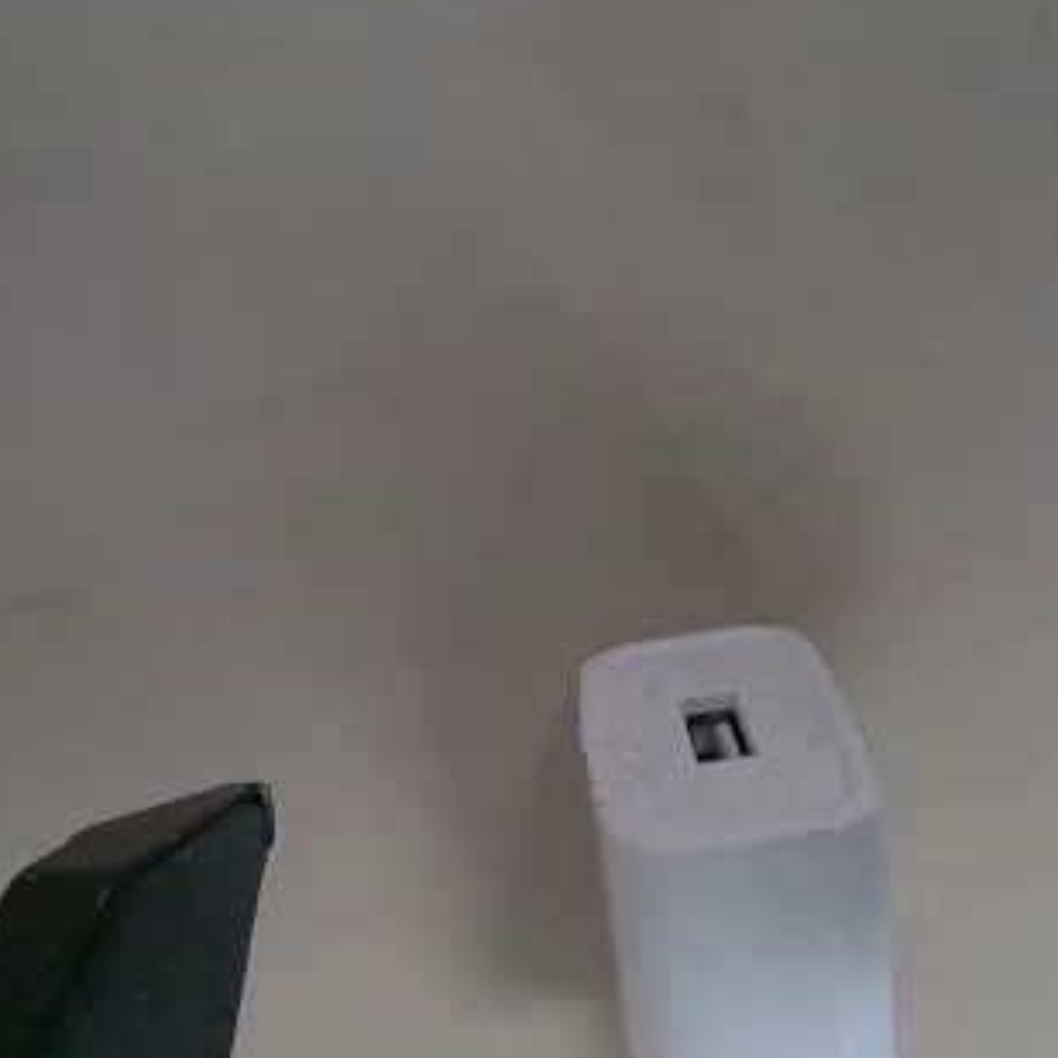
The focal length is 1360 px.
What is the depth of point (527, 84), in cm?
10.7
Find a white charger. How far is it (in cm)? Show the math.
Location: (750, 997)
Edges: (618, 966), (890, 925)
Size in pixels = √((890 − 618)² + (966 − 925)²) = 275 px
True size ≈ 2.2 cm
Distance from the camera = focal length × true size / size in pixels = 1360 × 2.2 / 275 = 10.9 cm
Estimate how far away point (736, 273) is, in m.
0.116
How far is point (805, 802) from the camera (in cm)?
10.6
